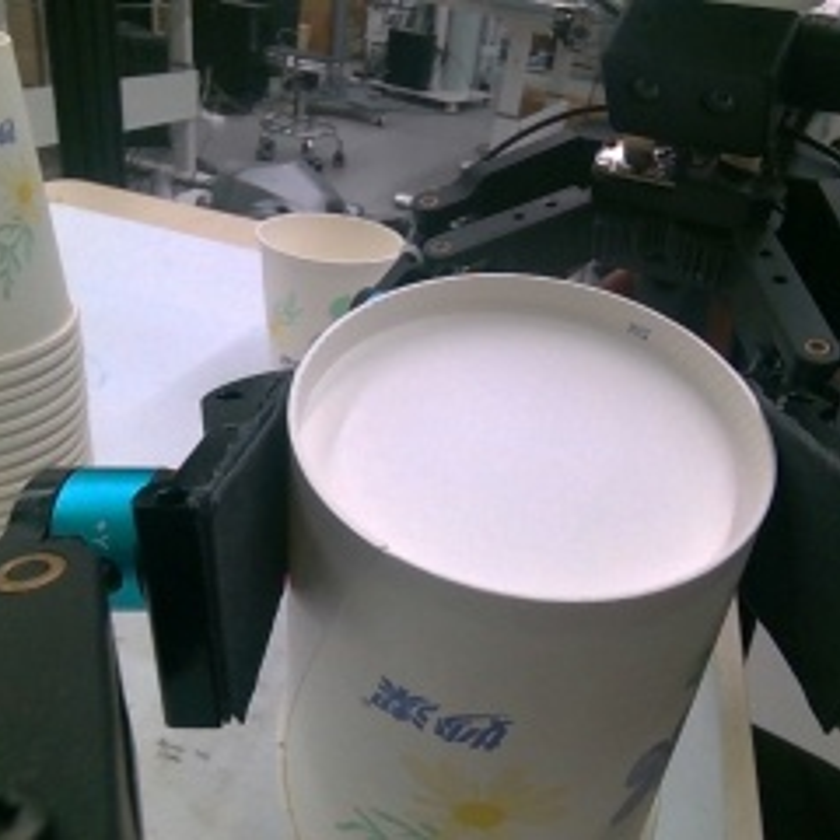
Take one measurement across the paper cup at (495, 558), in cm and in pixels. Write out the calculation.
True span ≈ 4.6 cm
Endpoints: (290, 556), (742, 561)
Span in the image = √((742 − 290)² + (561 − 556)²) = 452 px
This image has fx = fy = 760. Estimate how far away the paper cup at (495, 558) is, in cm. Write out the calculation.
Depth = focal length × true span ÷ span in the image = 760 × 4.6 ÷ 452 = 7.7 cm
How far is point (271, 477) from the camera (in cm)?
8.6
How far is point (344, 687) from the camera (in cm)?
7.9
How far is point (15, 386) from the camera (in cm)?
21.9
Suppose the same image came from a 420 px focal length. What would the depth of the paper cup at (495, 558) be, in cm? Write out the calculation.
Depth = focal length × true span ÷ span in the image = 420 × 4.6 ÷ 452 = 4.3 cm
